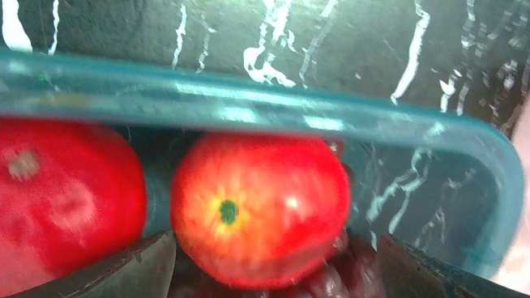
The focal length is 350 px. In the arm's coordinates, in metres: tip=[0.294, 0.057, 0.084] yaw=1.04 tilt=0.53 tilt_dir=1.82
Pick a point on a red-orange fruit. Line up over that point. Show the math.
Red-orange fruit: pixel (261, 206)
Spot straight below the gripper: (274, 239)
Offset right in the picture ~ -0.009 m
Offset up in the picture ~ 0.025 m
Picture right, in the arm's axes = (cos(yaw), sin(yaw)) = (cos(1.04), sin(1.04)) = (0.506, 0.862)
Picture up, in the arm's axes = (-sin(yaw), cos(yaw)) = (-0.862, 0.506)
Move = offset right * picture right + offset up * picture up = -0.009 * (0.506, 0.862) + 0.025 * (-0.862, 0.506) = (-0.026, 0.005) m
New position = tip + move = (0.294, 0.057) + (-0.026, 0.005) = (0.268, 0.062) m
Distance to move = sqrt((-0.026)**2 + 0.005**2) = 0.026 m
Lined up before moving (within 0.02 m)? 0.026 >= 0.02, so no
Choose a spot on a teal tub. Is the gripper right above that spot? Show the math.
Teal tub: pixel (461, 138)
Spot straight below the gripper: (274, 239)
Offset right in the picture ~ 0.071 m
Offset up in the picture ~ 0.043 m
Picture right, in the arm's axes = (cos(yaw), sin(yaw)) = (cos(1.04), sin(1.04)) = (0.506, 0.862)
Picture up, in the arm's axes = (-sin(yaw), cos(yaw)) = (-0.862, 0.506)
Move = offset right * picture right + offset up * picture up = 0.071 * (0.506, 0.862) + 0.043 * (-0.862, 0.506) = (-0.001, 0.083) m
New position = tip + move = (0.294, 0.057) + (-0.001, 0.083) = (0.293, 0.140) m
Distance to move = sqrt((-0.001)**2 + 0.083**2) = 0.083 m
Lined up (within 0.02 m)? 0.083 >= 0.02, so no
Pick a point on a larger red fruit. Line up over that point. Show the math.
Larger red fruit: pixel (32, 195)
Spot straight below the gripper: (274, 239)
Offset right in the picture ~ -0.077 m
Offset up in the picture ~ 0.039 m
Picture right, in the arm's axes = (cos(yaw), sin(yaw)) = (cos(1.04), sin(1.04)) = (0.506, 0.862)
Picture up, in the arm's axes = (-sin(yaw), cos(yaw)) = (-0.862, 0.506)
Move = offset right * picture right + offset up * picture up = -0.077 * (0.506, 0.862) + 0.039 * (-0.862, 0.506) = (-0.073, -0.047) m
New position = tip + move = (0.294, 0.057) + (-0.073, -0.047) = (0.221, 0.010) m
Distance to move = sqrt((-0.073)**2 + (-0.047)**2) = 0.087 m
Lined up before moving (within 0.02 m)? 0.087 >= 0.02, so no
